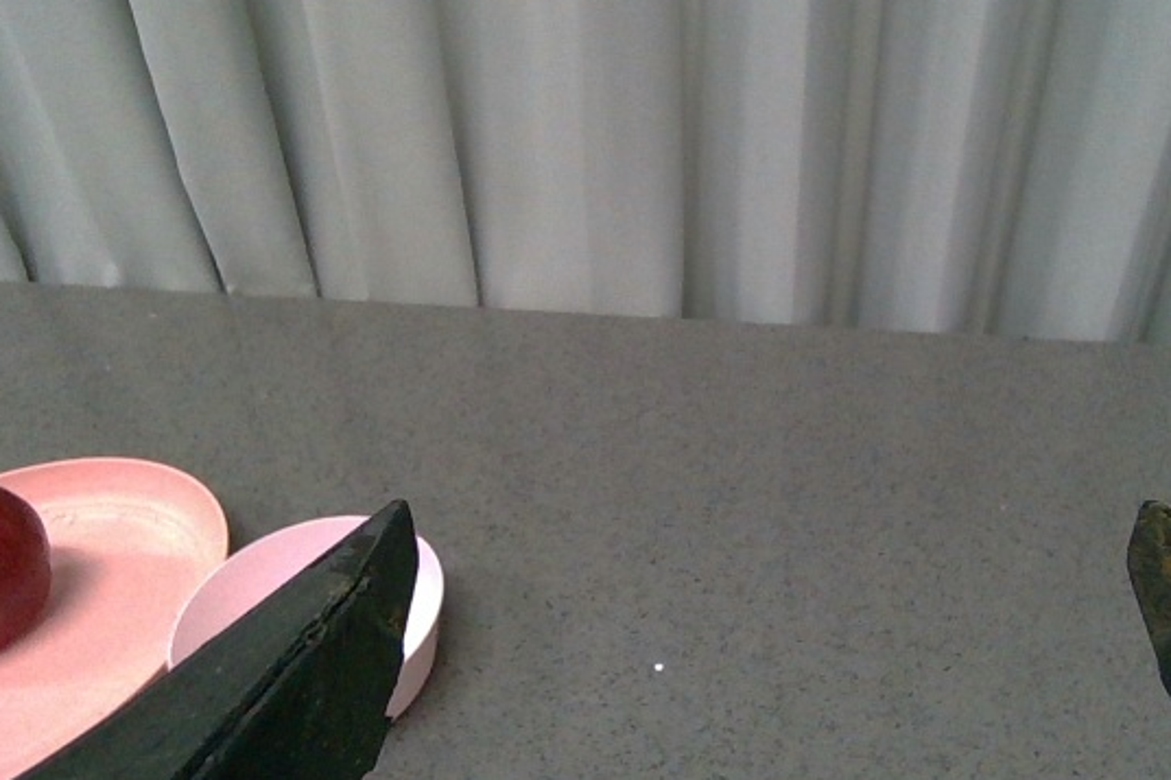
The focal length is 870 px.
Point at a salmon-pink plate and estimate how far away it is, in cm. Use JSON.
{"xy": [138, 534], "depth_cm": 50.7}
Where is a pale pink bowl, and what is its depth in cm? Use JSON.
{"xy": [274, 558], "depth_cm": 44.2}
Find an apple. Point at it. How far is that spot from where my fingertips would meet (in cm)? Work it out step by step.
Where the fingertips would meet: pixel (753, 523), depth ≈ 10.0 cm
Apple: pixel (16, 536), depth ≈ 43.4 cm
Ahead = object depth - fingertip depth = 43.4 - 10.0 = 33.4 cm
Right of the fingertips ≈ -34.5 cm
Down from the fingertips ≈ 8.3 cm
Straight-line distance = √(ahead² + right² + down²) = √(33.4² + (-34.5)² + 8.3²) = 48.7 cm
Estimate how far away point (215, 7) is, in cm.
62.5
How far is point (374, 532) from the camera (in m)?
0.090
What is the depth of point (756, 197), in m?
0.686
